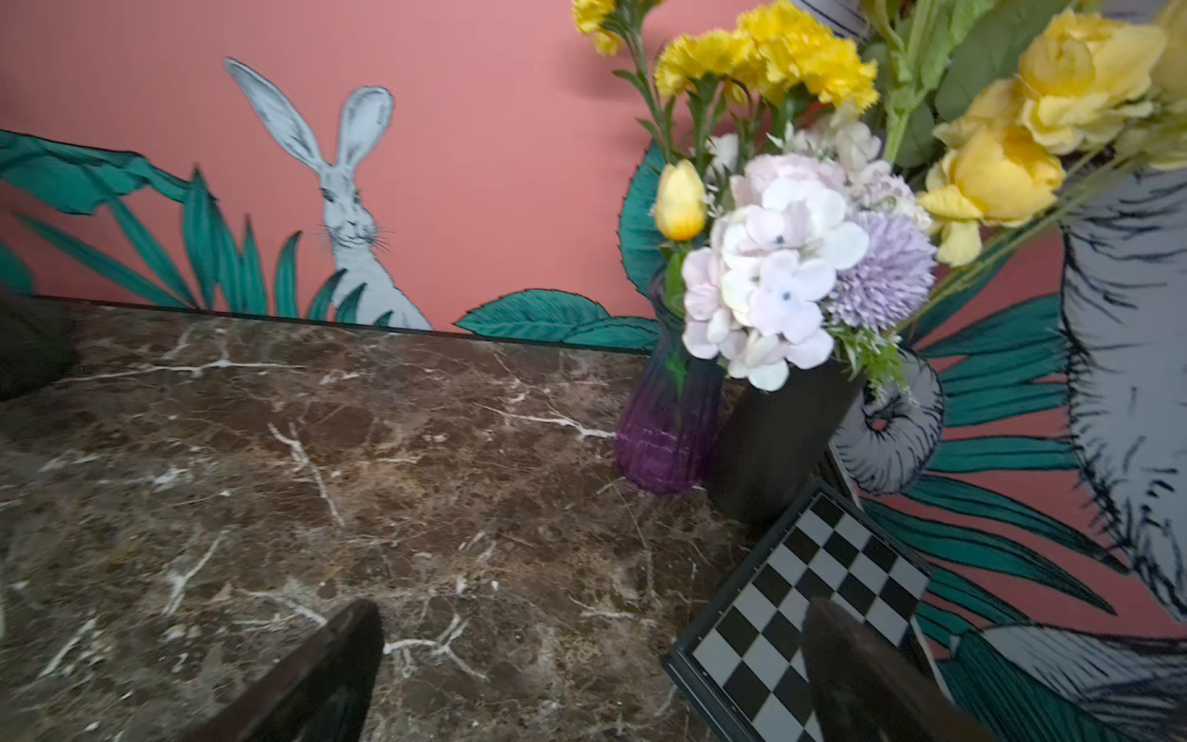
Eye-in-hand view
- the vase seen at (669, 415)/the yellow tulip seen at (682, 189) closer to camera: The yellow tulip.
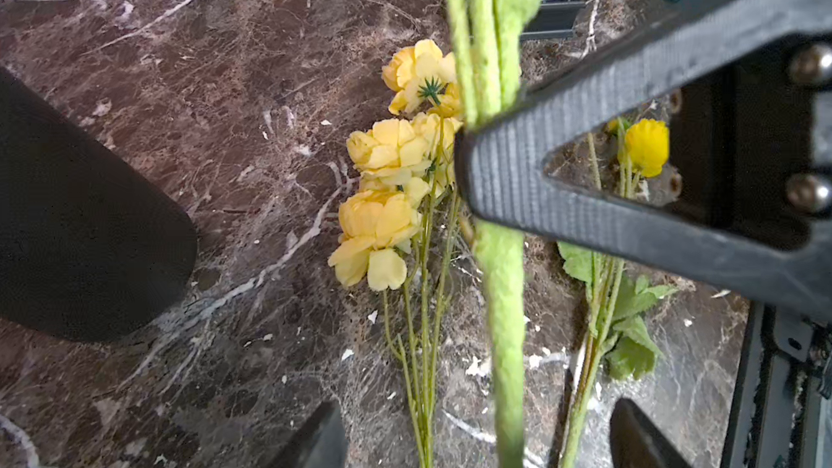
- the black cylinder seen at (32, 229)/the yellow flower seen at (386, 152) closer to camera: The black cylinder.
